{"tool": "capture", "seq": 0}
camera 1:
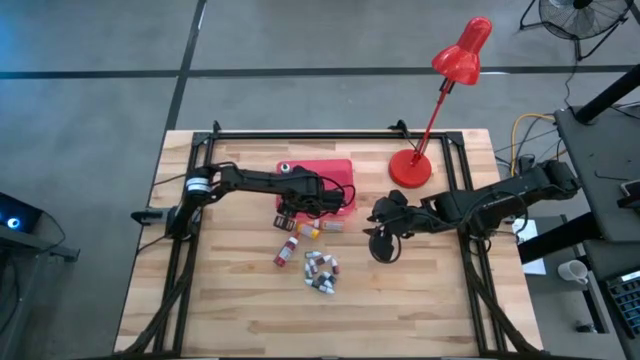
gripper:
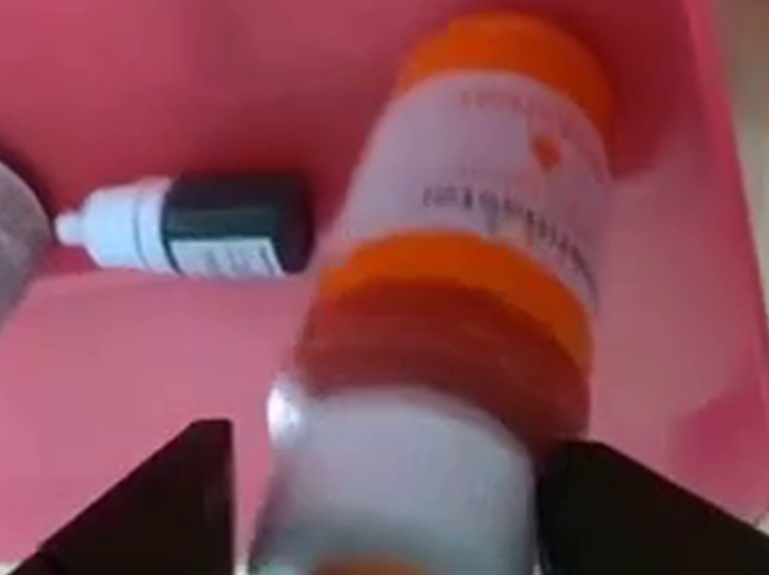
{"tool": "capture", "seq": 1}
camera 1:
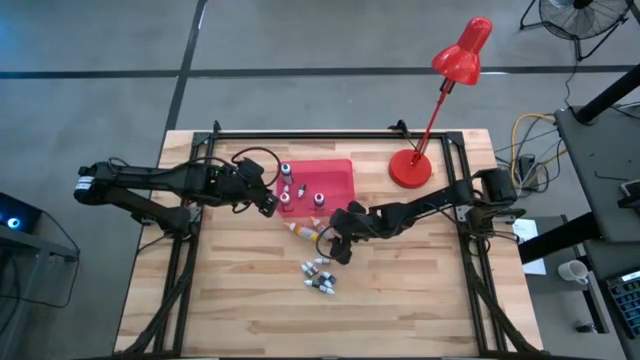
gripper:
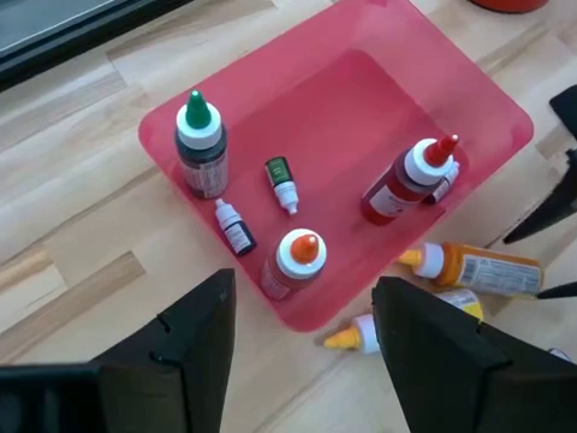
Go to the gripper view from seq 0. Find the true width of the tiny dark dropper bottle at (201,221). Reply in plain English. 1.8 cm, roughly.
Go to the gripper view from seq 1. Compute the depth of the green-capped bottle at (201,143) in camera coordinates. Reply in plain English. 23.8 cm, roughly.
